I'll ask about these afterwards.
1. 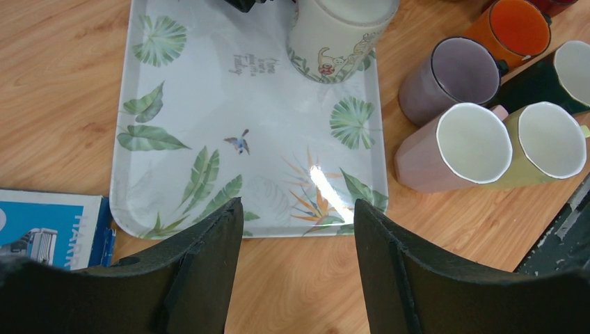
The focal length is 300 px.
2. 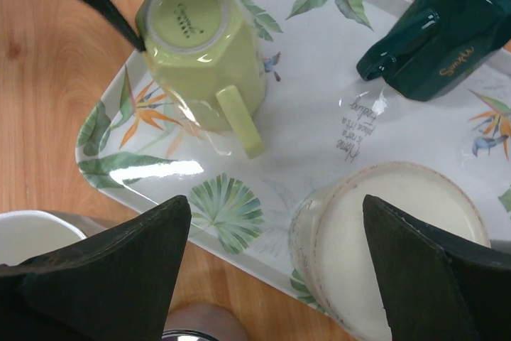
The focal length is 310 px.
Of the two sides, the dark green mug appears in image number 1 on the right.
